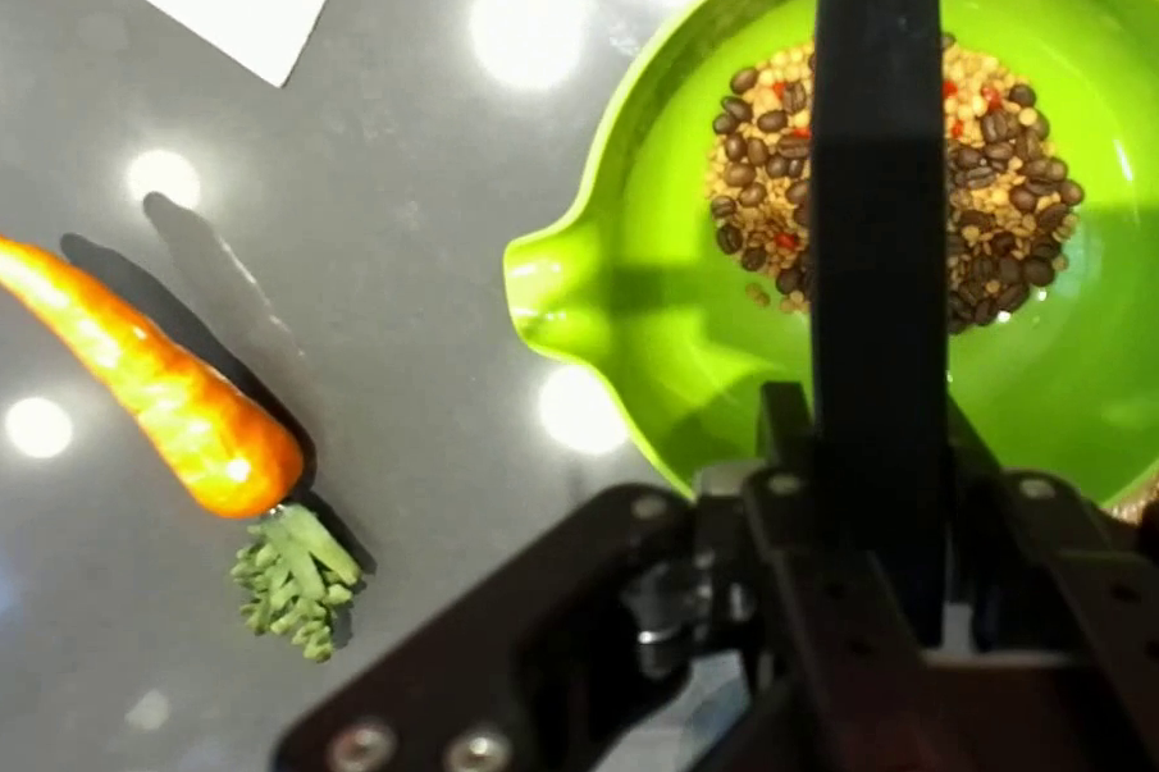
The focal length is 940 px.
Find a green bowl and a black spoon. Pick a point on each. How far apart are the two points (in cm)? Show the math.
Green bowl: at (1151, 315), depth ≈ 28.7 cm
Black spoon: at (881, 213), depth ≈ 13.8 cm
Difference in the image plane ≈ 11.3 cm
Depth difference = 28.7 − 13.8 = 14.9 cm
Total distance = √(difference in the image plane² + depth difference²) = √(11.3² + 14.9²) = 18.7 cm
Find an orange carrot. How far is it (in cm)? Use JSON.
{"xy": [181, 400], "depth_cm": 34.1}
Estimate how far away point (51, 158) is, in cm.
36.6
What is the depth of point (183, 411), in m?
0.34
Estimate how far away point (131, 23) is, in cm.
34.8
